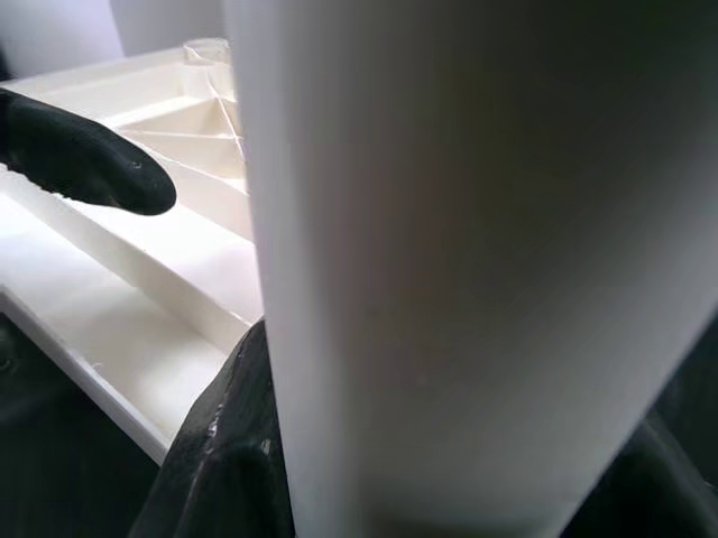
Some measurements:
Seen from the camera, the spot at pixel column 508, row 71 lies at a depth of 4.1 centimetres.
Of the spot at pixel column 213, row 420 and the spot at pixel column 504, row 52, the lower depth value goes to the spot at pixel column 504, row 52.
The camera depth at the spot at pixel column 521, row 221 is 4.6 centimetres.
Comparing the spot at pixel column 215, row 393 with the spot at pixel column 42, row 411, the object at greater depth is the spot at pixel column 42, row 411.
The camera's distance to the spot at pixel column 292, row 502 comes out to 6.1 centimetres.
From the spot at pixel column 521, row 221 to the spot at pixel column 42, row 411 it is 18.7 centimetres.
